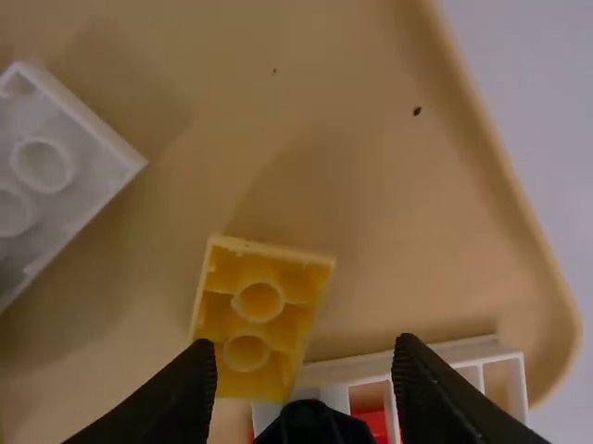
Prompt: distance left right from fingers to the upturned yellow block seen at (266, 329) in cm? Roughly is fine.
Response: left 1

